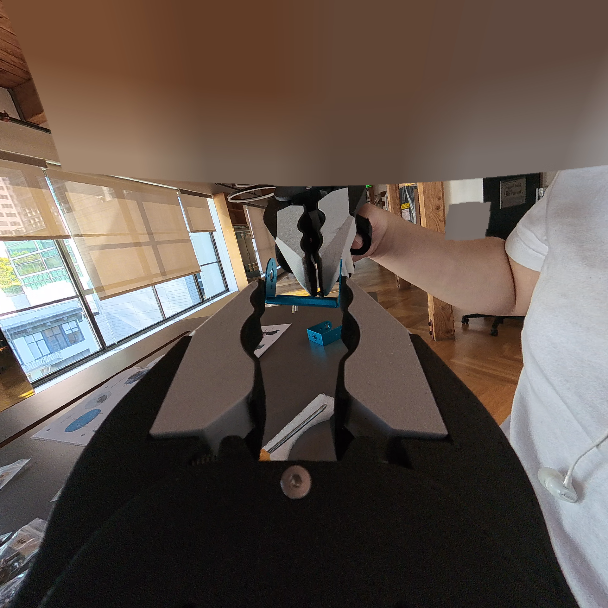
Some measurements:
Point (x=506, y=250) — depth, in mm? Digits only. 315
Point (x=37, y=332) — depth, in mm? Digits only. 2982
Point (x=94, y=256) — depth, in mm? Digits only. 3499
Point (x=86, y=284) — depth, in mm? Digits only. 3508
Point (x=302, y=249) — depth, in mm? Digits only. 174
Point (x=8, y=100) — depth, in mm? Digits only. 2727
